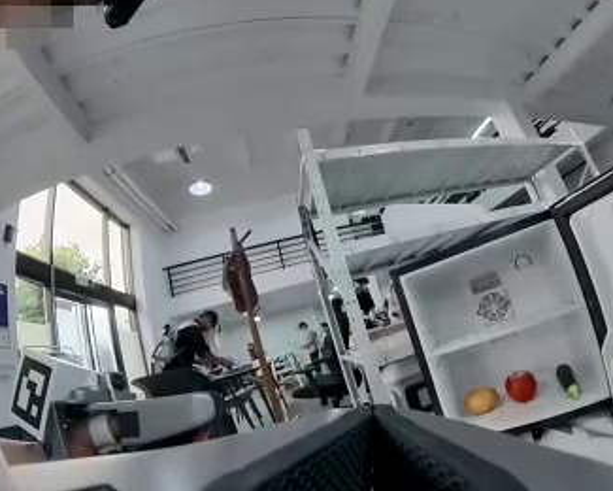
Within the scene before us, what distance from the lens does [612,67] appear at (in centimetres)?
169.7

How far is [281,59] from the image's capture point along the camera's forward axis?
178.5 cm

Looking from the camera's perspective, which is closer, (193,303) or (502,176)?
(502,176)

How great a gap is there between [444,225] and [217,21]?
166.4 centimetres

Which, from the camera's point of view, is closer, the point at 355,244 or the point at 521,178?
the point at 355,244

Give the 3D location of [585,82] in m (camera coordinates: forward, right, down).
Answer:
(1.996, 2.981, -1.957)

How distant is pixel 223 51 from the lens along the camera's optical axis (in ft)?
5.37

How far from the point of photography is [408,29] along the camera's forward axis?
164.7 centimetres

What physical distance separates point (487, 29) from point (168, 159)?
5148 millimetres

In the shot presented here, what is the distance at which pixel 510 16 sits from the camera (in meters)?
1.46

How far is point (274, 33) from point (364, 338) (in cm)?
180.5

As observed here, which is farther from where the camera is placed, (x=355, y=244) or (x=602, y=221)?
(x=355, y=244)

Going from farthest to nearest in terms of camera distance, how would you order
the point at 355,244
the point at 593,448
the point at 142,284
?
the point at 142,284
the point at 355,244
the point at 593,448

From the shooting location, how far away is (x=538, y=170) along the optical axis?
1.76 m

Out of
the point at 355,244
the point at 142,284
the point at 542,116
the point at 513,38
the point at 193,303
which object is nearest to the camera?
the point at 355,244

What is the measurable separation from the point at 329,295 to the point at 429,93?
6.060 ft

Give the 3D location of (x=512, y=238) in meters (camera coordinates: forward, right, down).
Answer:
(0.517, 0.444, -0.020)

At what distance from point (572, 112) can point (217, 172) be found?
6.06 meters

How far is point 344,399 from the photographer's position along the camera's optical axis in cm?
225.5

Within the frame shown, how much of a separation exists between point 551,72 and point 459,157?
6.269 feet

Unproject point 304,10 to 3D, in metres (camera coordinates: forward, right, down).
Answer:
(1.457, -0.077, -1.385)

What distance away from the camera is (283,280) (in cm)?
659.5

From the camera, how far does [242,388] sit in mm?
3479
